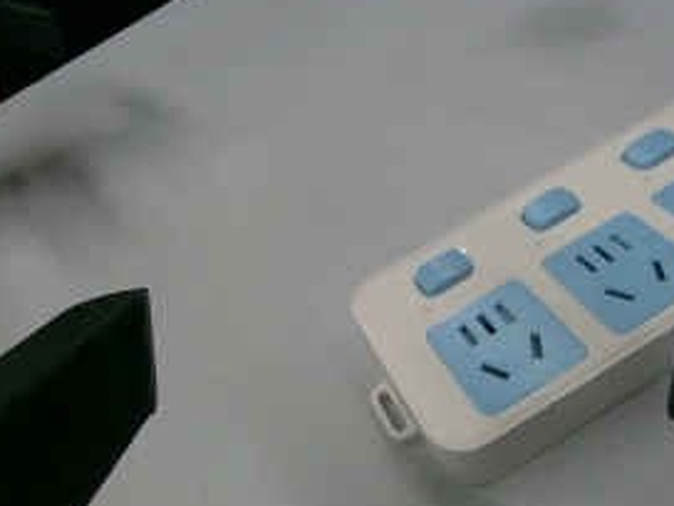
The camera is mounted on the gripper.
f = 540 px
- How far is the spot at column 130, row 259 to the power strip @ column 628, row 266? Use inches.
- approx. 9.4 in
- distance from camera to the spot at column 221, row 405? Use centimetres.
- approx. 20.8 cm
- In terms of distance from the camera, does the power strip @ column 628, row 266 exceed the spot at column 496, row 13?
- no
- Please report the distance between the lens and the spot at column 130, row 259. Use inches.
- approx. 11.4 in
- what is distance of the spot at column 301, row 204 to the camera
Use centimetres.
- approx. 27.1 cm
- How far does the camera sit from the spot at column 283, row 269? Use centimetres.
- approx. 24.5 cm
